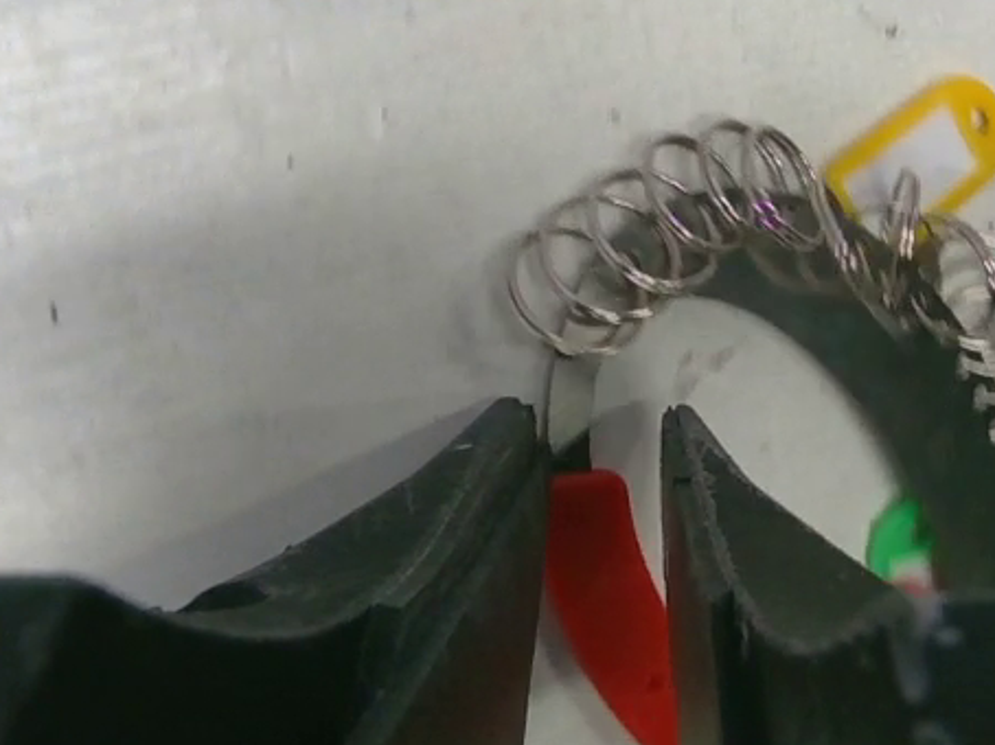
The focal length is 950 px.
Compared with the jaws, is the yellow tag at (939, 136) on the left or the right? To grasp the yellow tag at (939, 136), the jaws have to slide right.
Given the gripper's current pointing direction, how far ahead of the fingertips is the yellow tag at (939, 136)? Along where the gripper points, the separation between its tips and the yellow tag at (939, 136) is 6.3 centimetres.
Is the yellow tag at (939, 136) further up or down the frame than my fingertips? The yellow tag at (939, 136) is further up in the frame.
